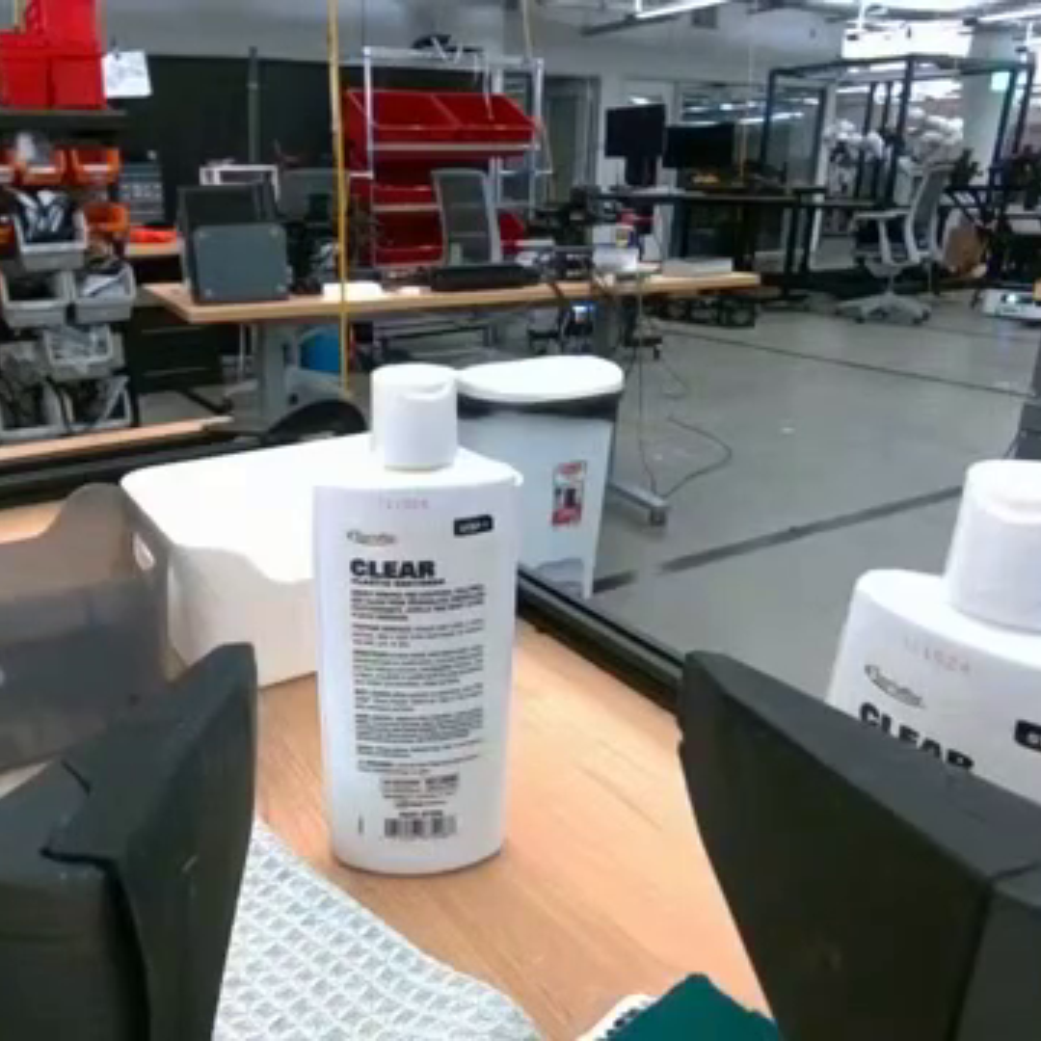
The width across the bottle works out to 0.07 m.
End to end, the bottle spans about 0.18 m.
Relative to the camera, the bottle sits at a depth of 0.30 m.
